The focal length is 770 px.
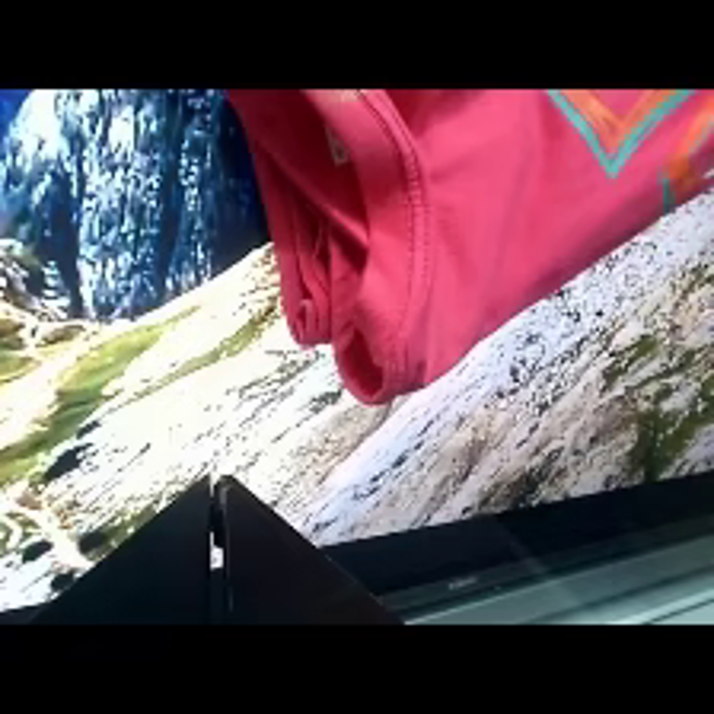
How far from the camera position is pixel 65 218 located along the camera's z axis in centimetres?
28.9

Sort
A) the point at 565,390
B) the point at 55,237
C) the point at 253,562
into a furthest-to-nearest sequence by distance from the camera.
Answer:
1. the point at 565,390
2. the point at 55,237
3. the point at 253,562

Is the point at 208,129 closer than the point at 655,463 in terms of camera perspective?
Yes

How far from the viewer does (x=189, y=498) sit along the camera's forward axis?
5.76 inches

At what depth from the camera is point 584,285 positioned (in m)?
0.43

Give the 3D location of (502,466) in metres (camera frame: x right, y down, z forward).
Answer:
(0.098, 0.056, 0.436)

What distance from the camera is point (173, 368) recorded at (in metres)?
0.32

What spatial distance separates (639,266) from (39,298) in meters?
0.33

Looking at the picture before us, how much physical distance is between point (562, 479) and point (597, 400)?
0.05 m

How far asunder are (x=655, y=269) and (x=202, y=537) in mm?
398

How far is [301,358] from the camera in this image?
0.35 metres

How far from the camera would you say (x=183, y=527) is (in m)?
0.13

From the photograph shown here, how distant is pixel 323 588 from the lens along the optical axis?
0.358 feet

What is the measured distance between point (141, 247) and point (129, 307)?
0.03m

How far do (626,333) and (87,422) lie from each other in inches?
12.41

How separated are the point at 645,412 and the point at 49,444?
360 millimetres

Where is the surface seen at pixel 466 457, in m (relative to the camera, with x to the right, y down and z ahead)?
(0.075, 0.049, 0.421)

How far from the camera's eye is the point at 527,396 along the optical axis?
0.43 meters

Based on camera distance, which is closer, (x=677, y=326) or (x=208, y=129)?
(x=208, y=129)

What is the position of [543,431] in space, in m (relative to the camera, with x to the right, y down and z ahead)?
(0.124, 0.037, 0.445)

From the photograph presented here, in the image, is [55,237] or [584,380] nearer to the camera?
[55,237]

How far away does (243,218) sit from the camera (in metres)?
0.32

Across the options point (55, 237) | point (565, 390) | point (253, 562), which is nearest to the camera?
point (253, 562)
